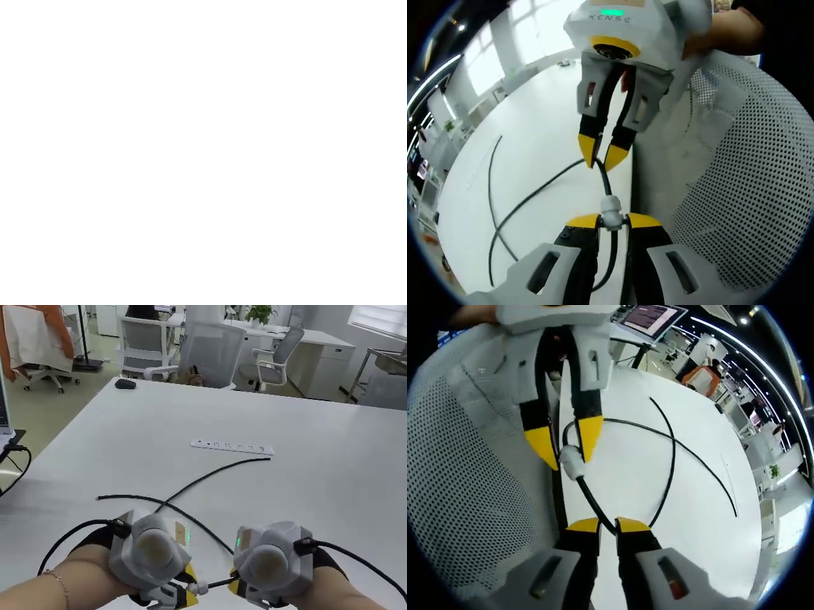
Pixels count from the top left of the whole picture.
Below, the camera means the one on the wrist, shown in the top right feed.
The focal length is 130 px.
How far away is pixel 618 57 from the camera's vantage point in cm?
6.5

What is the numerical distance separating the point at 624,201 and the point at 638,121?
14.5 cm

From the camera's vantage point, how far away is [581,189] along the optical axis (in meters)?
0.24

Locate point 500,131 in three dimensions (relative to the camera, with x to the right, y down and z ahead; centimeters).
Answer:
(-51.9, -10.6, 46.0)

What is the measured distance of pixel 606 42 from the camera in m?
0.05

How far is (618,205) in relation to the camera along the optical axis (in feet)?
0.38

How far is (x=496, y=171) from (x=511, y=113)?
1.433 ft

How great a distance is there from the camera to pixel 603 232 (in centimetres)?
18.5

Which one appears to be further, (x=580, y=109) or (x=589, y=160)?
(x=589, y=160)

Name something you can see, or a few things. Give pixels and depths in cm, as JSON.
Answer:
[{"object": "gland", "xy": [612, 214], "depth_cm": 11.1}]

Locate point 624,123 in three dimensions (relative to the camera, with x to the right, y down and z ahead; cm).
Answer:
(1.1, -2.8, 11.9)

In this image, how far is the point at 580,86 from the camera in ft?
0.38

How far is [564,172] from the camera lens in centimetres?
26.9

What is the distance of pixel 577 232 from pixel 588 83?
12.3 centimetres

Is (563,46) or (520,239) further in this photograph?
(563,46)

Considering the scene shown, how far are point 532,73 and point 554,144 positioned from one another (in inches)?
92.05

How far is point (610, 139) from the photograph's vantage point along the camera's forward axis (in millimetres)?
316

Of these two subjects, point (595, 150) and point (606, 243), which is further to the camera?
point (606, 243)
